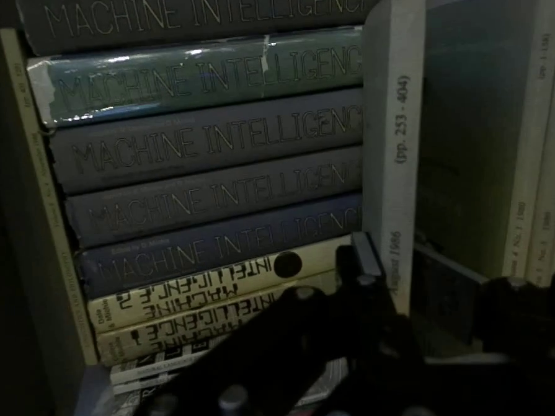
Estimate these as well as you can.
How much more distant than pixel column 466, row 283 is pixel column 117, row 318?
19.8 centimetres.
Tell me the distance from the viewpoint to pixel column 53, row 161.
28.9 centimetres.
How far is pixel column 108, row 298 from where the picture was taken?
32.4 centimetres.
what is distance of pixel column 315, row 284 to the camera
35.4 centimetres.
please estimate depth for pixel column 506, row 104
16.6 centimetres.
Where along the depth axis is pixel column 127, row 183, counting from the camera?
30.2 centimetres.
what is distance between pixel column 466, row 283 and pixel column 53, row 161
26.6 centimetres.
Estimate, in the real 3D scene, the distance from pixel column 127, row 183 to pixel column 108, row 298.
8.9 centimetres.
